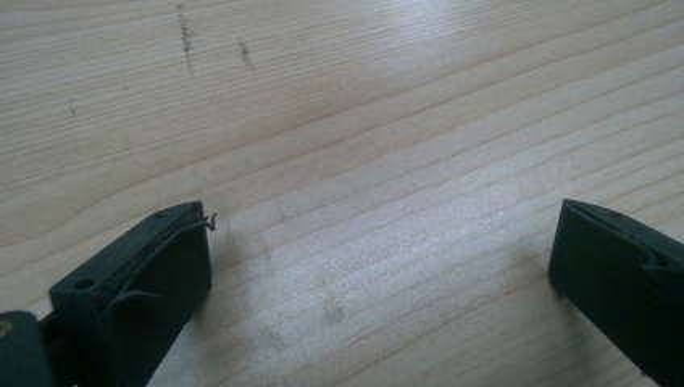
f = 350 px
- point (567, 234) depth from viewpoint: 81 millimetres
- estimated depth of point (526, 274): 100 millimetres
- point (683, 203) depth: 110 millimetres
